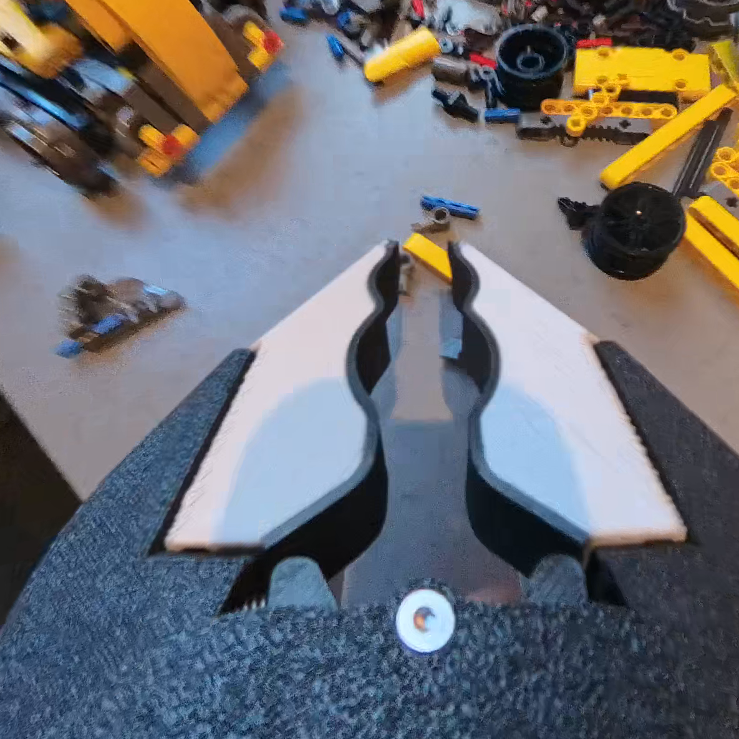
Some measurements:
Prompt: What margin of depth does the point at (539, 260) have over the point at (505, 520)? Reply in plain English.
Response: It's 0.114 m farther away.

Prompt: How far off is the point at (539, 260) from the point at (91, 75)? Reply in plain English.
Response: 0.195 m or so.

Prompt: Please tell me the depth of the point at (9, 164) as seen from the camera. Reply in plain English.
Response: 0.252 m or so.

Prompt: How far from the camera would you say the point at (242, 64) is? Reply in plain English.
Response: 0.209 m, roughly.

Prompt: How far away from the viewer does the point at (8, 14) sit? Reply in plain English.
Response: The camera is 0.224 m from the point at (8, 14).

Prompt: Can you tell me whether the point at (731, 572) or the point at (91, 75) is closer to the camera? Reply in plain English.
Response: The nearer one is the point at (731, 572).

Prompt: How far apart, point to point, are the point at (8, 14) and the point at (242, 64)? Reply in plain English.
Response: It comes to 0.108 m.

